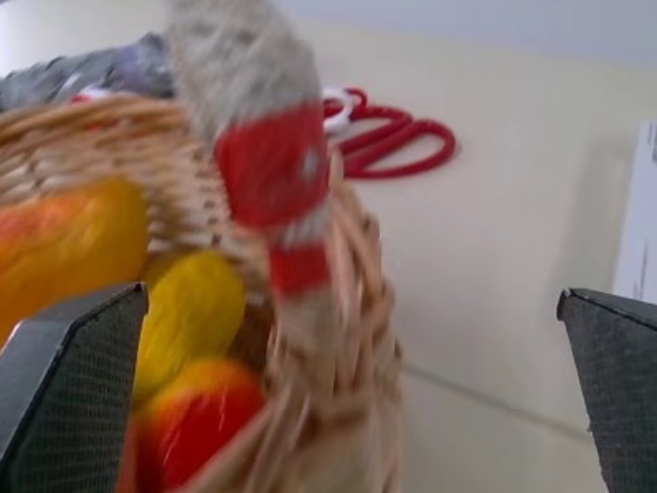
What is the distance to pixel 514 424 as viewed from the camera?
243 millimetres

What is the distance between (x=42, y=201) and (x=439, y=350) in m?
0.17

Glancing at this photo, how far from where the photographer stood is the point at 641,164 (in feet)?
1.11

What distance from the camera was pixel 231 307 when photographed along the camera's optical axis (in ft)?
0.81

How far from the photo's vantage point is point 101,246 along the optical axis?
21.8 centimetres

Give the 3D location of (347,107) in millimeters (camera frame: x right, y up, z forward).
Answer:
(13, 97, 465)

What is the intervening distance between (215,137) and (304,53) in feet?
0.06

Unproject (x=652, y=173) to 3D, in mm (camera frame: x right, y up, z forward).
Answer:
(158, 35, 330)

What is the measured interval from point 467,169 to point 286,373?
1.015 feet

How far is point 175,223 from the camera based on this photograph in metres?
0.27

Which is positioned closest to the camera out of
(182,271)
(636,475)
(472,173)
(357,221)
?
(636,475)

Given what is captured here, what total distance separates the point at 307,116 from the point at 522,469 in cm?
17.4

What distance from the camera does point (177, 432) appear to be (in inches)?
6.97

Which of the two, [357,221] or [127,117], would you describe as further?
[127,117]

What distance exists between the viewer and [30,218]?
8.30 inches

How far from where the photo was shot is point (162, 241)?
0.886 ft

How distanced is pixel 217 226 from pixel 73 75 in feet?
0.98

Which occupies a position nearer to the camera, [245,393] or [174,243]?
[245,393]

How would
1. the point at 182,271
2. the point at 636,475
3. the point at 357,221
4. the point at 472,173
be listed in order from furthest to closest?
the point at 472,173
the point at 182,271
the point at 357,221
the point at 636,475

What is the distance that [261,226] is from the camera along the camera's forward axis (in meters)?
0.10

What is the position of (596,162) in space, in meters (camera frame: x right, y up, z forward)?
(0.161, 0.050, 0.403)

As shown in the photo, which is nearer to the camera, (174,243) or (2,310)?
(2,310)

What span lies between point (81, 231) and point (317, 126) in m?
0.14
